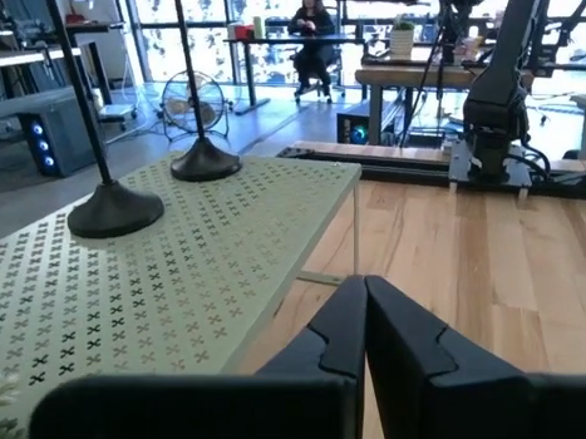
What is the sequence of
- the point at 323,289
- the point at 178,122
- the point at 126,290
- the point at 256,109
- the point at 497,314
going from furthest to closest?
1. the point at 256,109
2. the point at 178,122
3. the point at 323,289
4. the point at 497,314
5. the point at 126,290

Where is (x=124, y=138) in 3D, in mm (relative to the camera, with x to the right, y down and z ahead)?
(-1491, -721, 3778)

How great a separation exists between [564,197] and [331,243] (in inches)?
15.39

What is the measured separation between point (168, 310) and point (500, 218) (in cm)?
50.4

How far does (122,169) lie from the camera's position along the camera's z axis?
3.070m

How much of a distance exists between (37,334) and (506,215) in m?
0.572

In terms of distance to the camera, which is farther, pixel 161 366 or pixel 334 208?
pixel 334 208

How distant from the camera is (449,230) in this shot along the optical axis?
547 mm

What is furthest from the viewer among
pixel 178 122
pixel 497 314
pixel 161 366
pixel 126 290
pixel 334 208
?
pixel 178 122

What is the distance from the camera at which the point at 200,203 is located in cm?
34.4

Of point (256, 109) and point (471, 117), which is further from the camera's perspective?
point (256, 109)

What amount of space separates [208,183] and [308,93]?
4467 mm

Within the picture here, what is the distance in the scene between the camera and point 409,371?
0.063 m

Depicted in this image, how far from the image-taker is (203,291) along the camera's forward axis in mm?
237

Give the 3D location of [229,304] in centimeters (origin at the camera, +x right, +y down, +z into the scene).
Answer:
(-3.4, 4.6, 22.5)

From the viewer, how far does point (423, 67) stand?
1.782 m

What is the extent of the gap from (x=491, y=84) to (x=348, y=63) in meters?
3.823

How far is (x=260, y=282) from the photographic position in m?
0.240

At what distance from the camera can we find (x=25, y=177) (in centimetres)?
314.0

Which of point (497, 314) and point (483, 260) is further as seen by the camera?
point (483, 260)

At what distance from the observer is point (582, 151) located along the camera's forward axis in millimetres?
1439

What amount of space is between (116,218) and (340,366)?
0.913 feet

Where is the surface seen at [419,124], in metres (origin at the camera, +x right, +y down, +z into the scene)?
(0.936, -0.697, 2.932)
